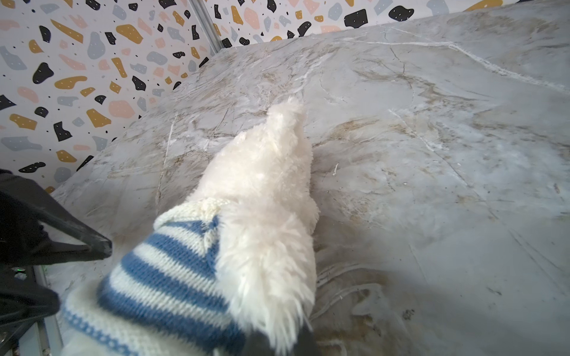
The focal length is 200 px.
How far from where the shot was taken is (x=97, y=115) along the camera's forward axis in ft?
1.87

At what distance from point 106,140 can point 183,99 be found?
0.876ft

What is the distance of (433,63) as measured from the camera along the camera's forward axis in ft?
1.00

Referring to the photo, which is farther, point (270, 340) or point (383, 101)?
point (383, 101)

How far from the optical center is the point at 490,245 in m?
0.15

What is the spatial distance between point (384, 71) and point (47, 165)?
31.68 inches

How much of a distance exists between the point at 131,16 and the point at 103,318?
0.79 m

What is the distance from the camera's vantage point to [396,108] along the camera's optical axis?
0.897ft

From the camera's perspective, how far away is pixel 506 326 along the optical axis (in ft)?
0.42

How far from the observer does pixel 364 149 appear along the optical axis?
0.817 ft

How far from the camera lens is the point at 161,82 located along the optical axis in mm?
677

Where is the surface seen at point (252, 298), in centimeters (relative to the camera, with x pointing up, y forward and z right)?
(-4.0, 7.0, -1.0)

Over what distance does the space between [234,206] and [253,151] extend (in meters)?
0.05

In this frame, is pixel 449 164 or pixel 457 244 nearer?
pixel 457 244

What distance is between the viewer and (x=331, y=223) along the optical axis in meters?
0.20

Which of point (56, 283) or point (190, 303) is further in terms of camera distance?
point (56, 283)

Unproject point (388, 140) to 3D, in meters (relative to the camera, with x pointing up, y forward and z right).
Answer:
(0.040, 0.245, 0.132)
